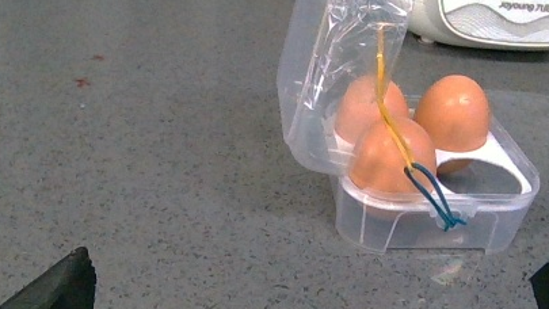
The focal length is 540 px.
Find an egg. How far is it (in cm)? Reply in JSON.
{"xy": [452, 111], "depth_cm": 28.4}
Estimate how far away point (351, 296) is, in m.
0.239
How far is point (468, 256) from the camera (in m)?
0.265
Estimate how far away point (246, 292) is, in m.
0.239
